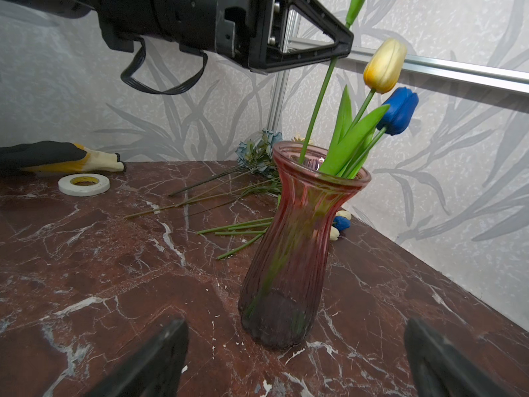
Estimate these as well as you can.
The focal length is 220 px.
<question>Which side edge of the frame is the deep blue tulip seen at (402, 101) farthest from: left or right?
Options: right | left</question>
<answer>left</answer>
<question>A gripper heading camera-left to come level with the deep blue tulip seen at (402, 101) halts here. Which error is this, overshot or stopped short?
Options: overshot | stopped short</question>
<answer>overshot</answer>
